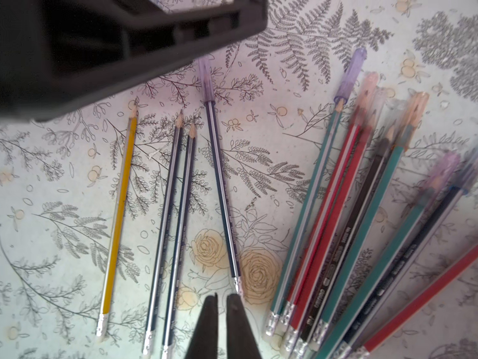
1. Which way, up or down in its own camera frame, should the end effector shift to point directly at the purple cap at (348,81)?
Up.
2. fingers -> the gold pencil at (126,169): lateral, vertical, depth?
Left: 82 mm, then up: 19 mm, then forward: 108 mm.
3. Relative to my gripper, is the purple cap at (348,81) on the left or the right?
Right.
4. How much further along its pointing direction must the tool tip go to reach the level of the purple cap at (348,81)?
135 mm.
